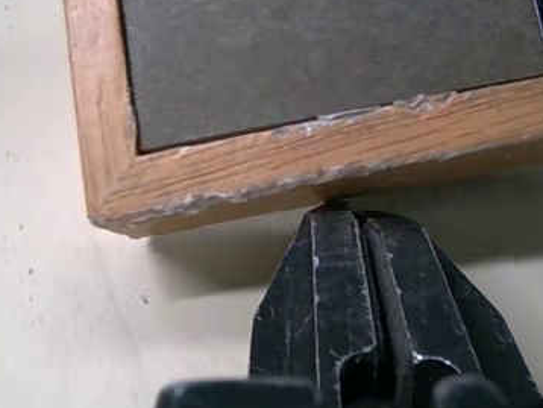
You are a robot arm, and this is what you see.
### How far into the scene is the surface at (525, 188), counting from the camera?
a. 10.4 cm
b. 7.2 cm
a

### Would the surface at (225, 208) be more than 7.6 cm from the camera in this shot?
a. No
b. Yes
b

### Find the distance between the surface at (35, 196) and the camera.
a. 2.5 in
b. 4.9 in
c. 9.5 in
b

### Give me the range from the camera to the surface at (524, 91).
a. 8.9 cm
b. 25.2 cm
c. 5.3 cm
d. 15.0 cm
a

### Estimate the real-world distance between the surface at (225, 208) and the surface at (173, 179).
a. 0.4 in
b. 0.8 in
a

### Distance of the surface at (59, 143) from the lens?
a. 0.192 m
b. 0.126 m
b

